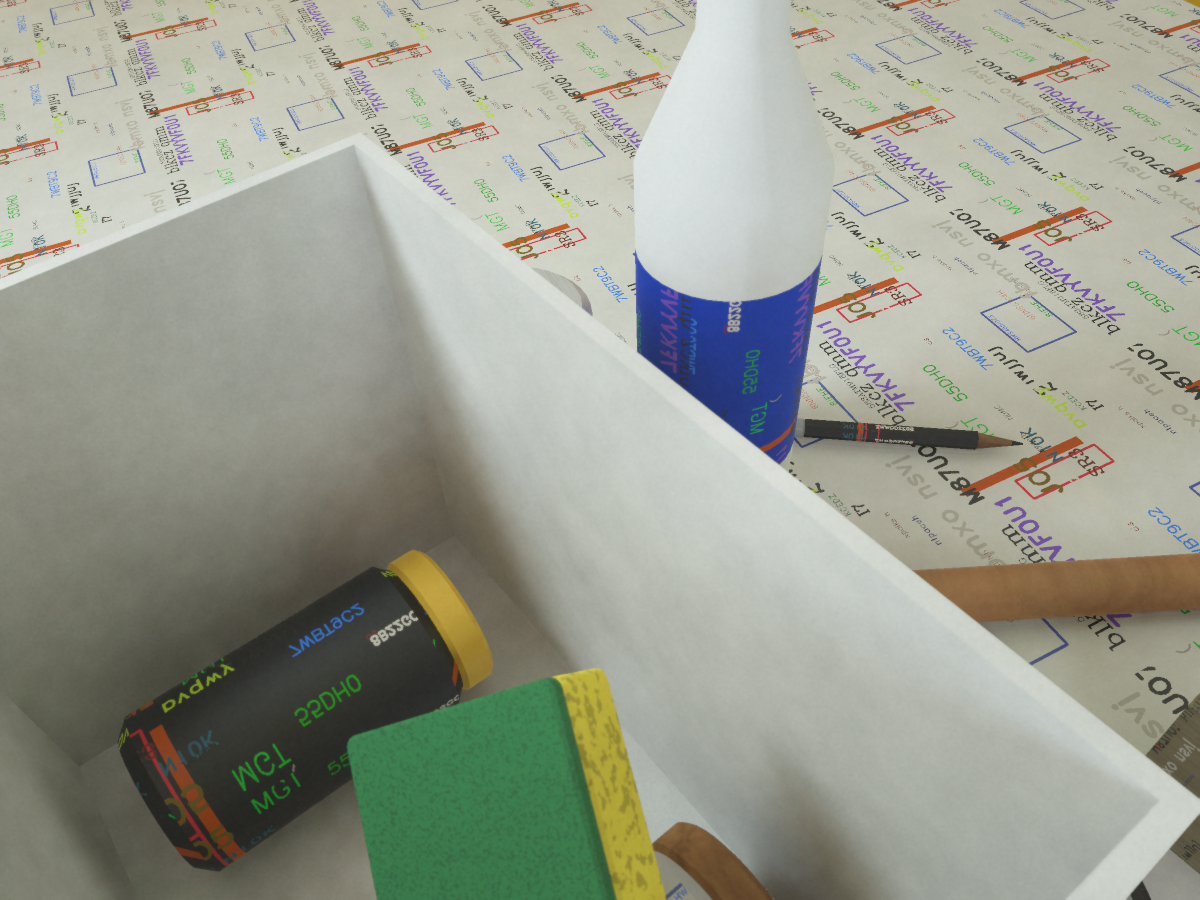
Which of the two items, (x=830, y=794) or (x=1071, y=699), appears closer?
(x=1071, y=699)

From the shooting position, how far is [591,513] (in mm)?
320

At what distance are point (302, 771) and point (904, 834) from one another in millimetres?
216

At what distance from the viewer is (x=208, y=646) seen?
1.384 ft

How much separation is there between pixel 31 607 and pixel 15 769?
0.191 ft

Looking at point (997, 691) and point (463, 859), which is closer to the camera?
point (997, 691)

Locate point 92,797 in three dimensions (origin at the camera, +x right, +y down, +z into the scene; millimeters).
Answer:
(-210, 144, 404)

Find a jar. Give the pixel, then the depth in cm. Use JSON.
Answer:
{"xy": [299, 707], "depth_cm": 35.8}

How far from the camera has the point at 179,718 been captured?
352 millimetres

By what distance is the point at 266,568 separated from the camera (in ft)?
1.37

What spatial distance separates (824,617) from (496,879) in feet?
0.34

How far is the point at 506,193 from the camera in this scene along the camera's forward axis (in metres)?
0.69

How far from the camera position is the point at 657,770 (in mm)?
402

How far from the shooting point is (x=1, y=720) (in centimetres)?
34.1

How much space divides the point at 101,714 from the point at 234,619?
0.06 metres

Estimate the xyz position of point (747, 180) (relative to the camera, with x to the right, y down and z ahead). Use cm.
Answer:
(5.1, -9.4, 33.9)

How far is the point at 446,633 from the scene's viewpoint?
1.261 feet

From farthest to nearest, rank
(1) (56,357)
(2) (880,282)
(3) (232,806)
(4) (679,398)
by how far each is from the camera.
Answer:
1. (2) (880,282)
2. (3) (232,806)
3. (1) (56,357)
4. (4) (679,398)
